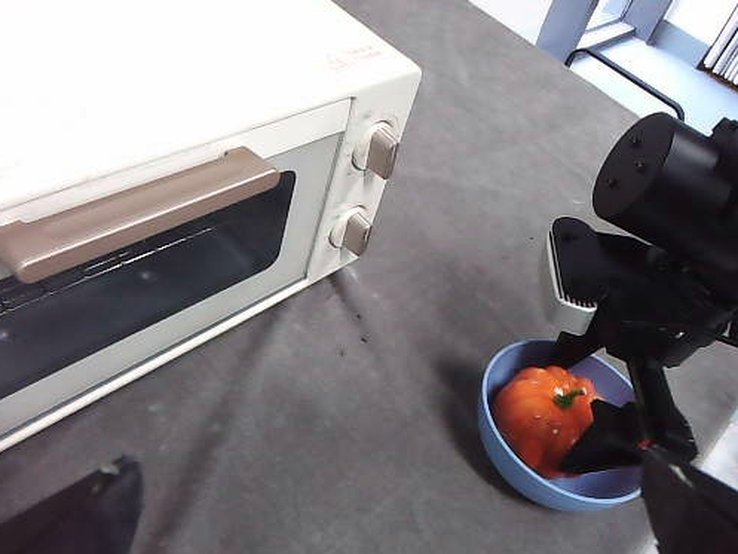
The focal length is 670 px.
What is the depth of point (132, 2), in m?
0.393
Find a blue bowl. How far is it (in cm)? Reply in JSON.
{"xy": [596, 490], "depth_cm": 48.2}
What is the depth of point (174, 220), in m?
0.314
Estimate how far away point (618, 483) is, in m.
0.479
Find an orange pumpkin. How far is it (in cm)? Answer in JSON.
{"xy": [542, 413], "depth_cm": 47.1}
